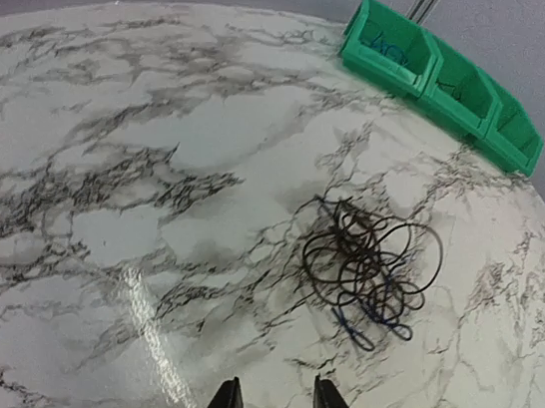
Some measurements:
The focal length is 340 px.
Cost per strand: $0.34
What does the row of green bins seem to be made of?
Plastic
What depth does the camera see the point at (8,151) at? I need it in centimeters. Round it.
roughly 19cm
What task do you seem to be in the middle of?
It looks like separating tangled strands and sorting them into bins.
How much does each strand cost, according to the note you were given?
Each strand costs $0.34.
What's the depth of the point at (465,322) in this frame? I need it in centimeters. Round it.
roughly 25cm
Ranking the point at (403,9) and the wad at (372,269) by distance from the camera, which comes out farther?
the point at (403,9)
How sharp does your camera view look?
Slightly blurry and low-resolution
